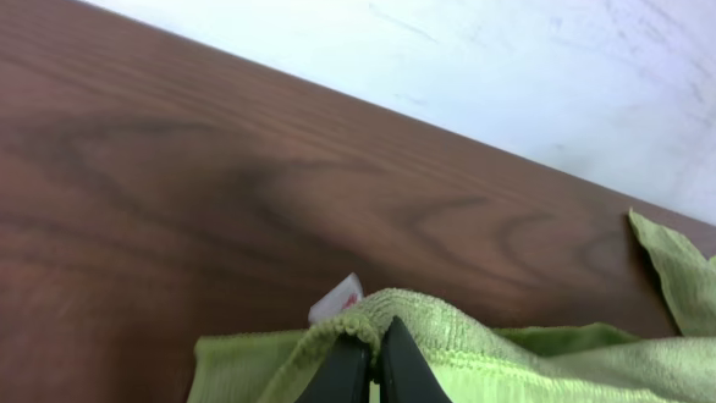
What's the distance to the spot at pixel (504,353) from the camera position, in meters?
Approximately 0.153 m.
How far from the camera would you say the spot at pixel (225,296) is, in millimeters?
It's about 189 mm away.
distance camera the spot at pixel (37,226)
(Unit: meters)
Estimated at 0.166 m.
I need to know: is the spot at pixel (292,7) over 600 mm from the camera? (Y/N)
N.
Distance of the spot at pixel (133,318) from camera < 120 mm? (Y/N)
N.
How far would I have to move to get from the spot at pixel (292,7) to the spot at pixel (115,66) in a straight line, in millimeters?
Roughly 117 mm in a straight line.
